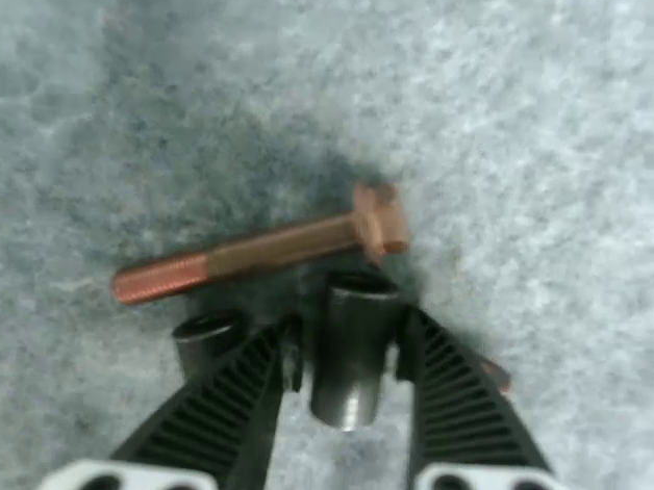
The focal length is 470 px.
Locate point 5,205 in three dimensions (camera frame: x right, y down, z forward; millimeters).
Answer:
(-92, -11, 137)

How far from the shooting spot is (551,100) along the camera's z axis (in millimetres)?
122

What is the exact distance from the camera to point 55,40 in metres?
0.12

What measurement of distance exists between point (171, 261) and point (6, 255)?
0.170 feet

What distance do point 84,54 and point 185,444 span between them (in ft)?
0.34

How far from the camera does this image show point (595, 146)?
0.12 m

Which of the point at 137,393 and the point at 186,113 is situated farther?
the point at 137,393

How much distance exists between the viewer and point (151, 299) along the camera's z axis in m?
0.14

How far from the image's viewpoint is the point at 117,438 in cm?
15.4

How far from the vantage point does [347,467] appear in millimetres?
155

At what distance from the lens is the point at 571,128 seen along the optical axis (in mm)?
123

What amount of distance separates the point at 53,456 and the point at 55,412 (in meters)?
0.02

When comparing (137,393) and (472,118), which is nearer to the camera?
(472,118)

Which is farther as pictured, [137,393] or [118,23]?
[137,393]

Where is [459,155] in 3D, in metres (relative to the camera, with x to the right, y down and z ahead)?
(0.036, -0.024, 0.127)

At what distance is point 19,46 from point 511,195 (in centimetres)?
13.8

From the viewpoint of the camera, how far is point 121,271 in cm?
13.5

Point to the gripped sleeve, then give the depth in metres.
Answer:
(350,358), 0.117 metres
